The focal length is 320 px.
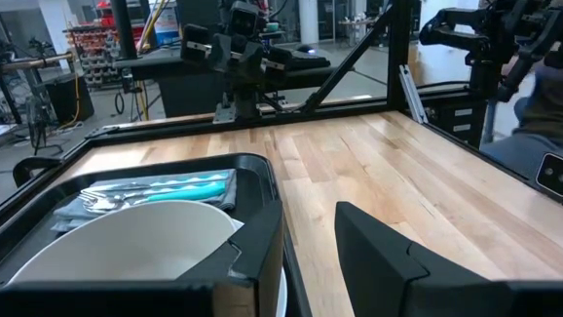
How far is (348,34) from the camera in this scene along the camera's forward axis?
4.46 m

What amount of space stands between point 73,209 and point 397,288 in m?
0.49

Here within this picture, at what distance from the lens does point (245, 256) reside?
0.220 feet

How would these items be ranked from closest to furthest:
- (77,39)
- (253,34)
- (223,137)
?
(253,34)
(223,137)
(77,39)

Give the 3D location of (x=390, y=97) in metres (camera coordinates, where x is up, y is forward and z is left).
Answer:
(0.148, 0.763, -0.262)

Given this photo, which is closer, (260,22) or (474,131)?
(260,22)

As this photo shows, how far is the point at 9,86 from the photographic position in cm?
322.3

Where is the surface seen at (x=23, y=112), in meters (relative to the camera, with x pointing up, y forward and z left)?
(0.484, 3.290, 2.722)

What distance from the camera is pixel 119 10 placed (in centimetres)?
87.4

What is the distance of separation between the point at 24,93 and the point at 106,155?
368.4 cm

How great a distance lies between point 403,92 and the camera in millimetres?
750

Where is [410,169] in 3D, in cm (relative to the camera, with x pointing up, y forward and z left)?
(-1.7, 49.8, -20.4)

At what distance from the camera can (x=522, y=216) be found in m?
0.38

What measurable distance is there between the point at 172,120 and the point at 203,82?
0.49m

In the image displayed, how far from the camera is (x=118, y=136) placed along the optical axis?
2.276ft

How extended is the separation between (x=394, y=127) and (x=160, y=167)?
462mm

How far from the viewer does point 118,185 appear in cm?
49.0

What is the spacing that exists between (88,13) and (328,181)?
494.3 cm

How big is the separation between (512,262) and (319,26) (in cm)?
454.4

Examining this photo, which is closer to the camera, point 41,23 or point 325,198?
point 325,198

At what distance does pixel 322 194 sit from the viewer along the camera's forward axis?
1.492 feet

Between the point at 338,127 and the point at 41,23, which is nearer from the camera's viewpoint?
the point at 338,127

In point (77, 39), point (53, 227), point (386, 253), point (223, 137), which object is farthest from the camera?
point (77, 39)
